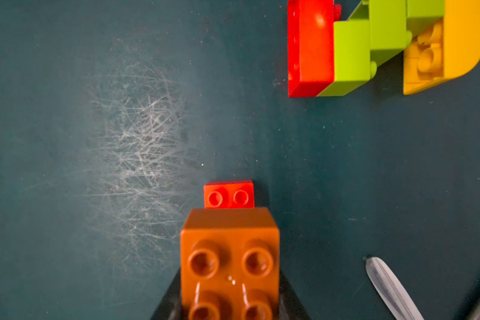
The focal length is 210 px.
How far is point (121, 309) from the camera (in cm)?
15.3
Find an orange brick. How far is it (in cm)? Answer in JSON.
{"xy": [229, 271], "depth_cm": 6.6}
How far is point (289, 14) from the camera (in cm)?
14.7
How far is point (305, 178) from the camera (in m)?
0.148
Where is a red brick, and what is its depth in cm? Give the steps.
Pixel: (227, 194)
Edge pixels: (203, 196), (253, 193)
Apparent size = √((253 - 203)² + (196 - 193)²) = 50 px
True size ≈ 3.3 cm
Depth = focal length · true size / apparent size = 210 · 3.3 / 50 = 13.9 cm
